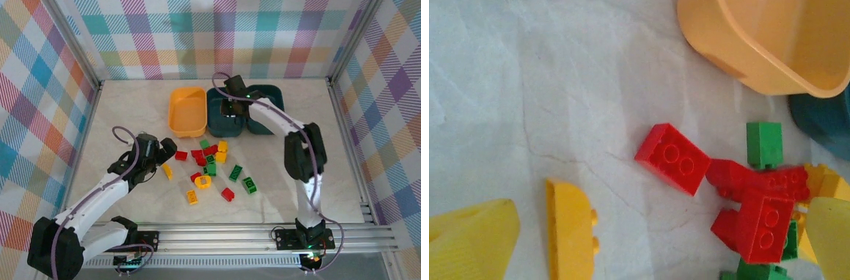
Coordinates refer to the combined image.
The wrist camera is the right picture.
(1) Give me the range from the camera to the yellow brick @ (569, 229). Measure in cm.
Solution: 15.5cm
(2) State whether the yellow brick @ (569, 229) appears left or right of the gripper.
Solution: left
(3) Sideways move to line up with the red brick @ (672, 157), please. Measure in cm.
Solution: 0.9cm right
